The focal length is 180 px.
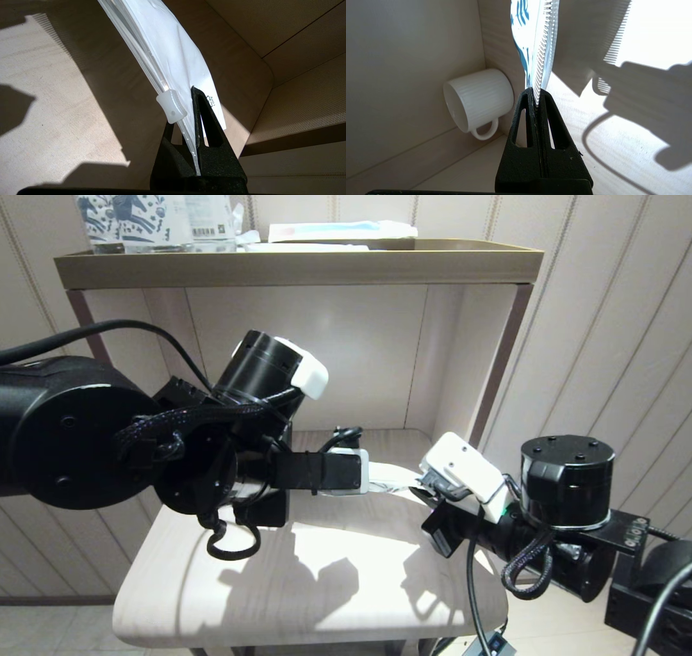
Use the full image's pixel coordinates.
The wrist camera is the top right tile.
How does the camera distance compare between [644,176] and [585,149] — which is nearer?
[644,176]

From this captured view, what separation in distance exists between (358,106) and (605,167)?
0.346m

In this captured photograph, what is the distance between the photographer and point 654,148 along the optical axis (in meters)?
0.174

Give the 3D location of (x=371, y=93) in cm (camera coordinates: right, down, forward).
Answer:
(-21.4, -0.7, 25.0)

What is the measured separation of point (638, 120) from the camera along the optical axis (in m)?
0.176

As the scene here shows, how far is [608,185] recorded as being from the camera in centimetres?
23.1

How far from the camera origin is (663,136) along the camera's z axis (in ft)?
0.542

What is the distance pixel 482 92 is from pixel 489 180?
152mm

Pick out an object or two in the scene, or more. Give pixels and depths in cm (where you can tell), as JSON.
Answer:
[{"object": "printed bag", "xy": [521, 32]}, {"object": "white ribbed mug", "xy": [481, 99], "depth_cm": 28.0}]

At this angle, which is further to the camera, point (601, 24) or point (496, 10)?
point (496, 10)

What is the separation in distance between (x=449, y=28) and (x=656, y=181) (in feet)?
1.132

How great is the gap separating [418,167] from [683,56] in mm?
383

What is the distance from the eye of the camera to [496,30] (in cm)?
29.4

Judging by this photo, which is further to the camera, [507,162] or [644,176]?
[644,176]

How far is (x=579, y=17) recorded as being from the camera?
0.183 metres

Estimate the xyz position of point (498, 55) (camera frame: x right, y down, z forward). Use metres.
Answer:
(-0.038, -0.075, 0.314)

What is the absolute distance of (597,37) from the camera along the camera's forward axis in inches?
6.99

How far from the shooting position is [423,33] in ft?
0.876
